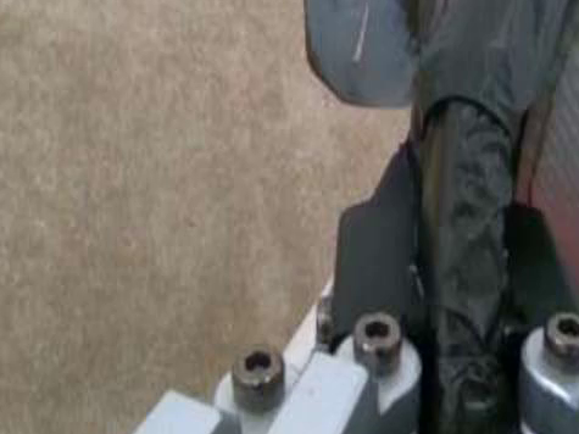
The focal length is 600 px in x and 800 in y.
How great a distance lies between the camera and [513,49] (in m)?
0.10

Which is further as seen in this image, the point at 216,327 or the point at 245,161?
the point at 245,161

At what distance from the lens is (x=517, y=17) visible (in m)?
0.10

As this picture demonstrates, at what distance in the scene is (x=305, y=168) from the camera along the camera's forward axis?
643mm

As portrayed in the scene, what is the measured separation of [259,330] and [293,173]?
0.14 m

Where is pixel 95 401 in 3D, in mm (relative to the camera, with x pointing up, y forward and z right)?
(-108, 500, -149)

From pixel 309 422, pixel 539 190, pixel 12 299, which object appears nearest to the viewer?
pixel 309 422

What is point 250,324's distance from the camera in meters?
0.56

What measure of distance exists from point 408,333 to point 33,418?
45.1 cm

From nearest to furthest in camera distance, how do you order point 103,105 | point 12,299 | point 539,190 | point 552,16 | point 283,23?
point 552,16
point 539,190
point 12,299
point 103,105
point 283,23

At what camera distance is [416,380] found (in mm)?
89

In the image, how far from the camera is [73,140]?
1.879 feet

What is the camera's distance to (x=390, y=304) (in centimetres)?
9.9

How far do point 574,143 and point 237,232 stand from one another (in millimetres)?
468

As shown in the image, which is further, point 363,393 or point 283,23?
point 283,23

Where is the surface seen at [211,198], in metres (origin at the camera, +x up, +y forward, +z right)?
(0.015, 0.596, -0.072)

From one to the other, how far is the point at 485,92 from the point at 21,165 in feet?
1.70

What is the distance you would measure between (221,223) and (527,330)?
1.666 feet

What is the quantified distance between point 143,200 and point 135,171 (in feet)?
0.08

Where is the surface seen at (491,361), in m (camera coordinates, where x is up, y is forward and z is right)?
(-0.017, 0.092, 0.032)

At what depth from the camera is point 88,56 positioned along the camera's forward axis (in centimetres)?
60.9

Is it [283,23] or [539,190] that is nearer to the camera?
[539,190]

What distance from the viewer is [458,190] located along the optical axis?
0.10 metres
